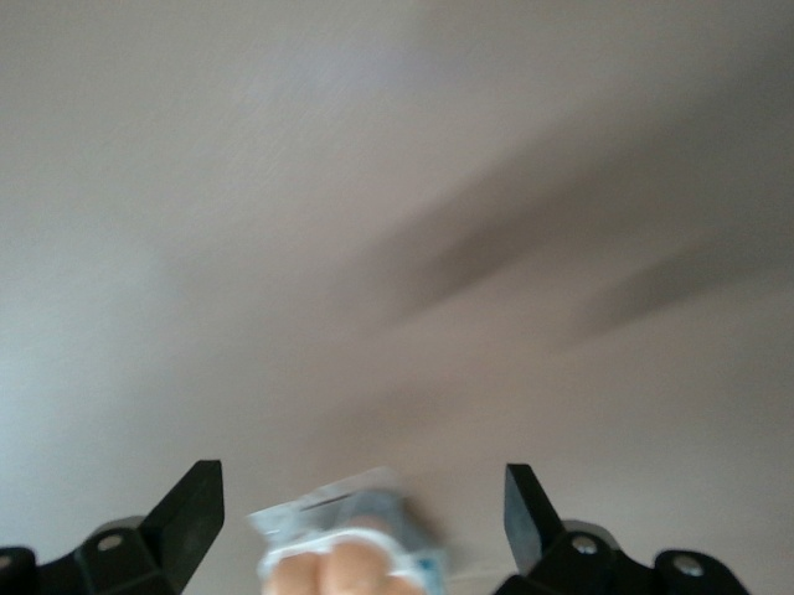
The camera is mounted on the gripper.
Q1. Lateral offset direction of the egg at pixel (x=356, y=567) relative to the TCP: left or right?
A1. Left

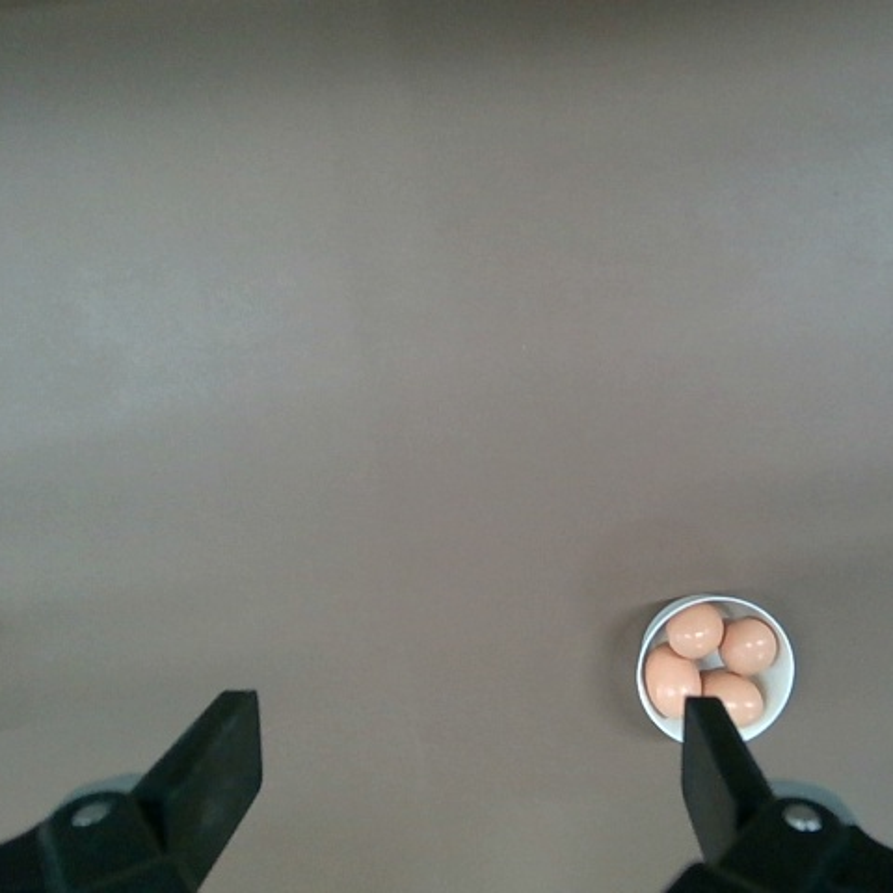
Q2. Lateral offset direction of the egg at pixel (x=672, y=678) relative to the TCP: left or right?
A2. Right

